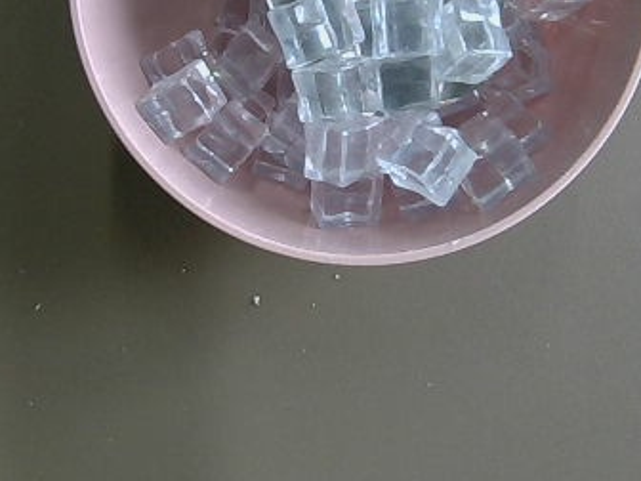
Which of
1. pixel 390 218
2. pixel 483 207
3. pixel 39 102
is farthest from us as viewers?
pixel 39 102

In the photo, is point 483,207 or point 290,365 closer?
point 483,207

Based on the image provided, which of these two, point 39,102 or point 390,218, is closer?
point 390,218

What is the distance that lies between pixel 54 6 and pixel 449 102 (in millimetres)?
186

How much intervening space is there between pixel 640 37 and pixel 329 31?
0.340 feet

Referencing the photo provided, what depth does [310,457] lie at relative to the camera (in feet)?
1.302

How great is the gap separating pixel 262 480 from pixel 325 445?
0.032 meters

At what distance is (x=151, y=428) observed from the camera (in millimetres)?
395

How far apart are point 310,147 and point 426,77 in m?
0.047

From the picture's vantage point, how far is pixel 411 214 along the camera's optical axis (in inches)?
13.00

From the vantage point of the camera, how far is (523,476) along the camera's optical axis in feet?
1.309

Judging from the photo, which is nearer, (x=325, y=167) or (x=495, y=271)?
(x=325, y=167)

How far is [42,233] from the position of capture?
1.280 feet

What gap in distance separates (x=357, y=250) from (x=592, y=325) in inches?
5.74

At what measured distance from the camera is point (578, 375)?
39.7 centimetres

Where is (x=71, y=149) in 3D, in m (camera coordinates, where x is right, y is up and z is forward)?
(-0.112, 0.041, 0.388)

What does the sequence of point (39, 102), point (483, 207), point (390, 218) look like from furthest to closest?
1. point (39, 102)
2. point (390, 218)
3. point (483, 207)

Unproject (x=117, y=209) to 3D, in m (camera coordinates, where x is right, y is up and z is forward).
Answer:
(-0.091, 0.014, 0.390)

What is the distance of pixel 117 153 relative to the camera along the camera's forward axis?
0.389 metres

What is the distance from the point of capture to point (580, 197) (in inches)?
15.50

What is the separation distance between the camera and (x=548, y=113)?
1.096ft

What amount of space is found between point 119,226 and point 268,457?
0.399ft

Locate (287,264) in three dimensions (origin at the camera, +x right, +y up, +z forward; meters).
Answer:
(-0.015, -0.010, 0.392)
